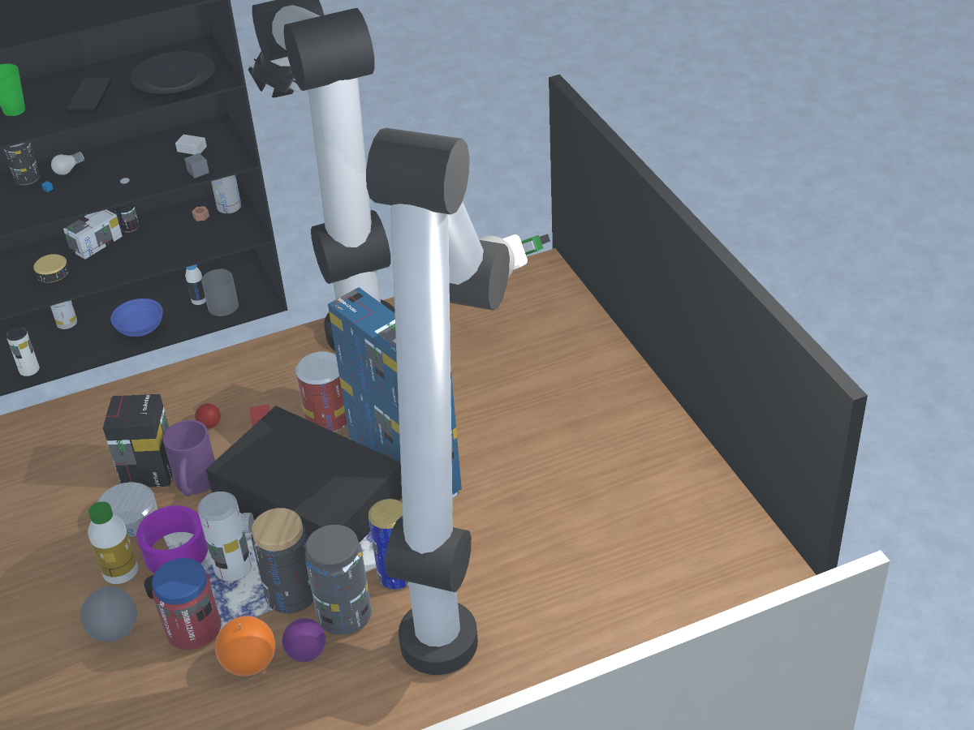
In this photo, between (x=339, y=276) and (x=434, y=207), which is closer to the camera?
(x=434, y=207)

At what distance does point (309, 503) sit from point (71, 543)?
1.188 ft

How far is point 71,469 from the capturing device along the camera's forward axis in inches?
84.12

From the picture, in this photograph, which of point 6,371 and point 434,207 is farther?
point 6,371

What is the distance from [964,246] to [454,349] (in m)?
2.21

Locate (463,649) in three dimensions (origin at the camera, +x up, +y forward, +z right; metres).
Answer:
(-0.367, 1.806, -0.030)

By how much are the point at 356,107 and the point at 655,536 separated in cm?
74.6

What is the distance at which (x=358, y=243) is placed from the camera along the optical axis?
2.17 m

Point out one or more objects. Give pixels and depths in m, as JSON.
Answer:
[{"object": "jar", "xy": [186, 603], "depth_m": 1.805}]

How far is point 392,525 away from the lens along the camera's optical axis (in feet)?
6.04

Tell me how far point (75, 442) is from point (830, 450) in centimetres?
115.2

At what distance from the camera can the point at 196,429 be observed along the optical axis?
2.08m

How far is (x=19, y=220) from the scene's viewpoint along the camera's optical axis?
3.45 meters

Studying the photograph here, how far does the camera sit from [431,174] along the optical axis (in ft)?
4.62

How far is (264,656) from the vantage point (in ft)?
5.91

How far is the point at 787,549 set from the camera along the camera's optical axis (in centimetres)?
194.8

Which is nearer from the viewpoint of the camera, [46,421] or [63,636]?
[63,636]

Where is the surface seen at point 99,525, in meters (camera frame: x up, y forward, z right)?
(-0.217, 1.896, -0.526)
